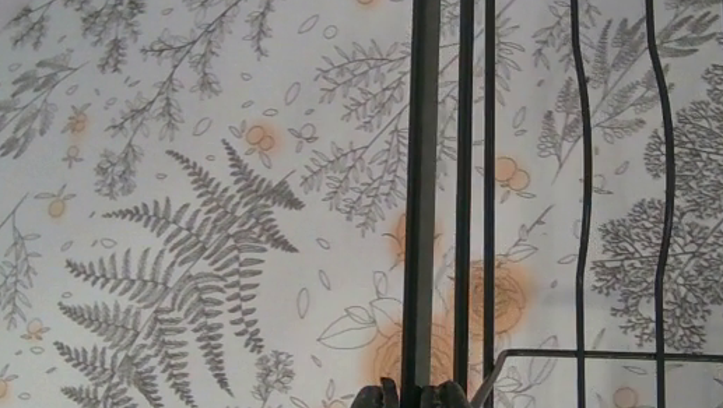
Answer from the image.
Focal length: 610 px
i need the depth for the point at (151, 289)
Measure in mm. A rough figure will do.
277mm
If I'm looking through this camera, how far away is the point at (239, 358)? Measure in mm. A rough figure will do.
263mm
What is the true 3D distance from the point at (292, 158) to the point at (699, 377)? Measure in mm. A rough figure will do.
183mm
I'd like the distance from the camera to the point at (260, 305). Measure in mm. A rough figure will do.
263mm
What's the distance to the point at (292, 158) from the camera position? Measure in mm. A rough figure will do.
266mm
